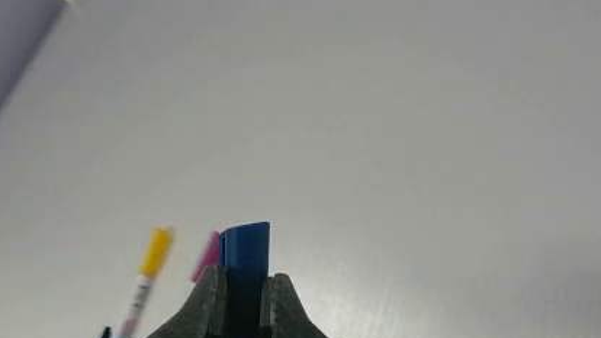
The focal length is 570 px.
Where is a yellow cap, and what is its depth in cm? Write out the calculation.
Position in the image: (154, 258)
Opposite edges: (148, 276), (165, 230)
Apparent size = sqrt((165 - 148)**2 + (276 - 230)**2) = 49 px
True size ~ 3.9 cm
Depth = focal length * true size / apparent size = 570 * 3.9 / 49 = 45.4 cm
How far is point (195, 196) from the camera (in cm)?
46.6
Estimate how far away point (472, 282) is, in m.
0.316
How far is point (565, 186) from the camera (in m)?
0.317
